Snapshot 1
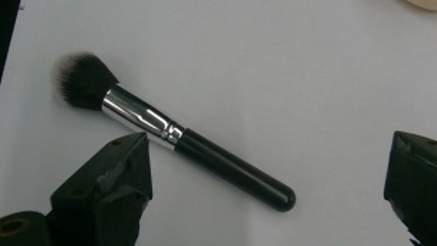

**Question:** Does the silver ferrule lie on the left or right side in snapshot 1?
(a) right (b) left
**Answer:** b

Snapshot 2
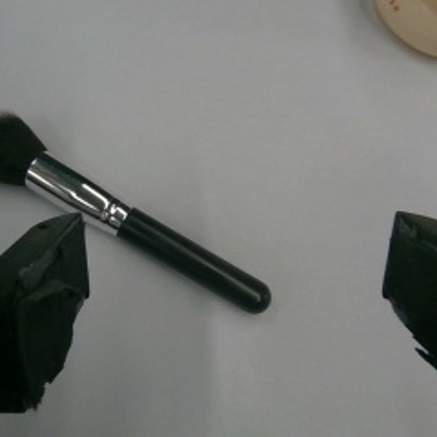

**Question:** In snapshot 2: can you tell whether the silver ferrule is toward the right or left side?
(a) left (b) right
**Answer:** a

